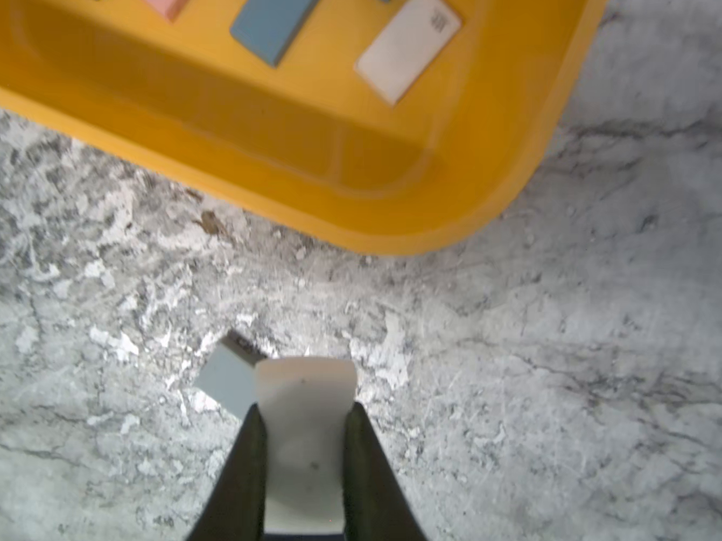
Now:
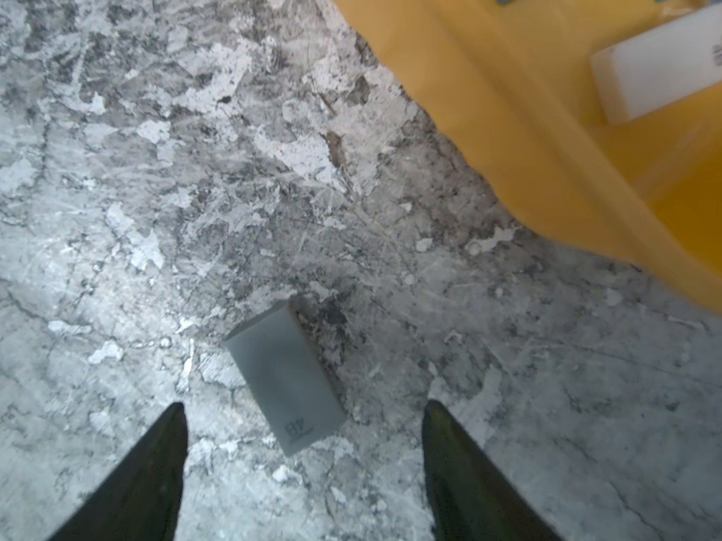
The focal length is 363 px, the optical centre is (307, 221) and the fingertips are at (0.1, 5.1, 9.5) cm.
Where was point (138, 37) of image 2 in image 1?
[58, 215]
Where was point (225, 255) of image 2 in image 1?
[174, 325]
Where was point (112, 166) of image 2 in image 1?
[80, 304]
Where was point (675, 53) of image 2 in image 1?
[404, 40]
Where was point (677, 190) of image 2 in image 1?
[455, 130]
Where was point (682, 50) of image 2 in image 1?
[408, 35]
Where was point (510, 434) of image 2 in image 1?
[422, 354]
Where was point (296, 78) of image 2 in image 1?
[166, 188]
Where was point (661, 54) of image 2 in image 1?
[394, 46]
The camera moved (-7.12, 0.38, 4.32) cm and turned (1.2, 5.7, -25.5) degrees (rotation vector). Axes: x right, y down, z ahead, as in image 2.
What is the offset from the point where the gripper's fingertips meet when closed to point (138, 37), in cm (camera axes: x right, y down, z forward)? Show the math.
In image 1: (58, 215)
Lens distortion: small
Corrected for the turn = (58, 215) rotated by (-1.2, -5.7, 25.5) degrees = (31, 100)
Shift in x = 31 - 138 = -107 px
Pixels from centre = 31 - 307 = -276 px
Depth = (focal length * move right - pixels from centre * move ahead) / shift = (363 * (-7.12) - (-276) * 4.32) / (-107) = (-2584.56 - (-1192.32)) / (-107) = -1392.24 / (-107) = 13.0 cm
Right of the camera ~ -6.0 cm
Down from the camera ~ -6.1 cm
From the fingertips = (right, down, depth) - fingertips = (-6.0, -6.1, 13.0) - (0.1, 5.1, 9.5) = (-6.1, -11.2, 3.5) cm
Between the fingers? no
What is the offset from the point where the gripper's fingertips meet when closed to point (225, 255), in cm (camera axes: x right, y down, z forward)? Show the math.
In image 1: (174, 325)
Lens distortion: small
Corrected for the turn = (174, 325) rotated by (-1.2, -5.7, 25.5) degrees = (96, 259)
Shift in x = 96 - 225 = -129 px
Pixels from centre = 96 - 307 = -211 px
Depth = (focal length * move right - pixels from centre * move ahead) / shift = (363 * (-7.12) - (-211) * 4.32) / (-129) = (-2584.56 - (-911.52)) / (-129) = -1673.04 / (-129) = 13.0 cm
Right of the camera = (x - centre x) * depth / focal length = (225 - 307) * 13.0 / 363 = -2.9 cm
Down from the camera = (y - centre y) * depth / focal length = (255 - 221) * 13.0 / 363 = 1.2 cm
From the fingertips = (right, down, depth) - fingertips = (-2.9, 1.2, 13.0) - (0.1, 5.1, 9.5) = (-3.0, -3.9, 3.5) cm
Between the fingers? no
